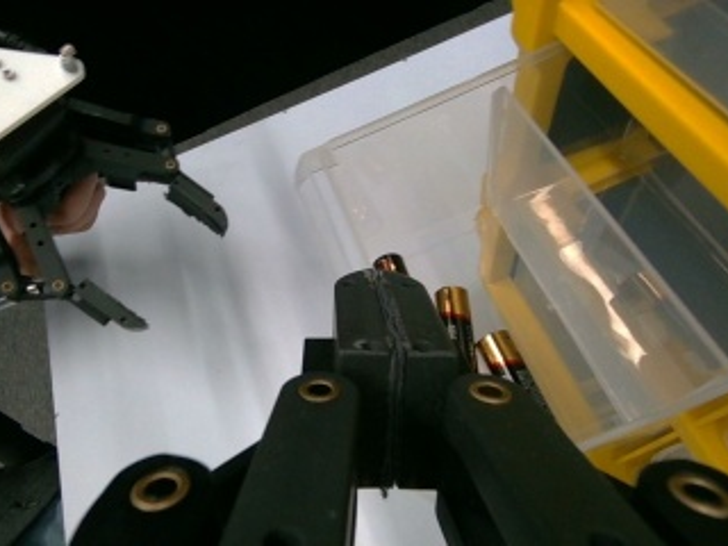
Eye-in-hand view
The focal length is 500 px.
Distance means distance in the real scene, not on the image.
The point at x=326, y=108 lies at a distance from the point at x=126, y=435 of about 32.7 centimetres.
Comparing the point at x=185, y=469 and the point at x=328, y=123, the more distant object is the point at x=328, y=123.
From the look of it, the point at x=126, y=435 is 33.3 centimetres from the camera.
